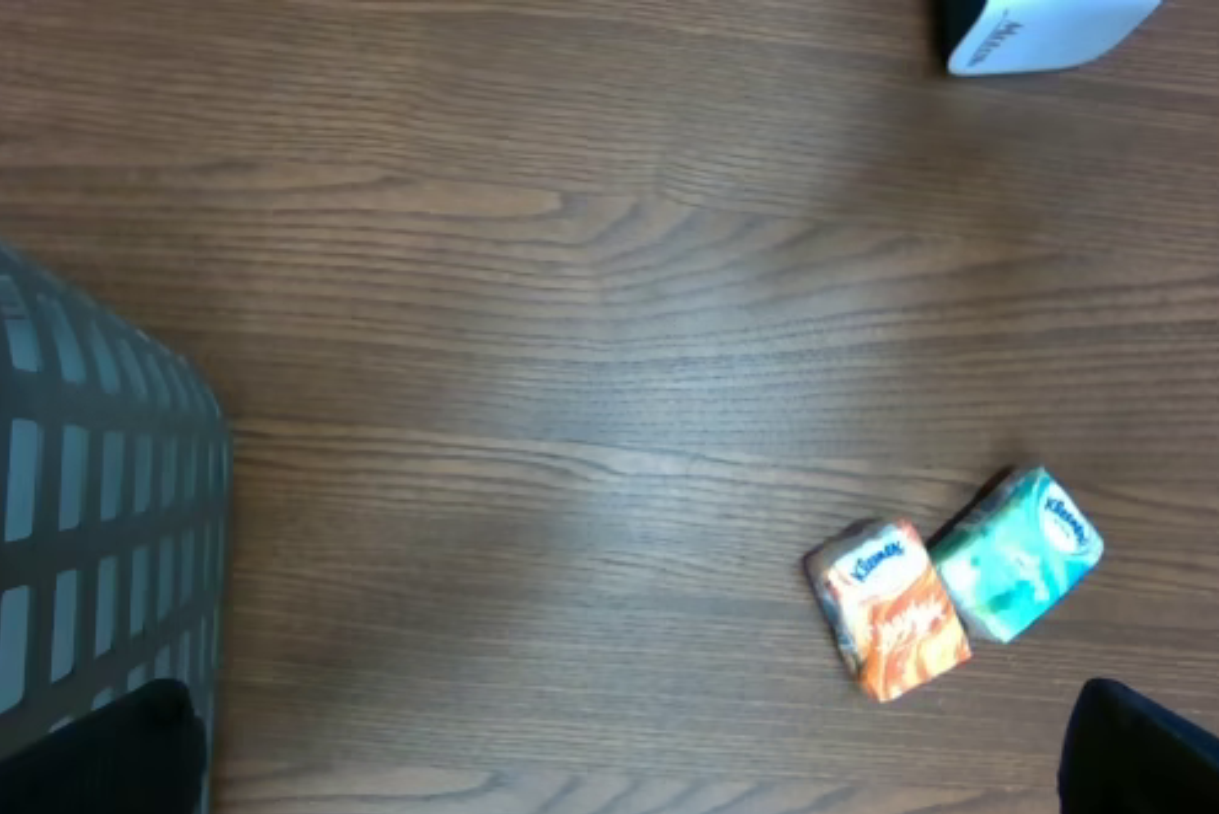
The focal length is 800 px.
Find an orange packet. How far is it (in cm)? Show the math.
Pixel: (885, 601)
Edges: (848, 532), (923, 682)
Size in pixels = √((923 - 848)² + (682 - 532)²) = 168 px
Actual size ≈ 7.8 cm
Depth = focal length × actual size / size in pixels = 800 × 7.8 / 168 = 37.1 cm
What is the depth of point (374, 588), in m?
0.385
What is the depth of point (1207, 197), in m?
0.426
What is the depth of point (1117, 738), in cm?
8.5
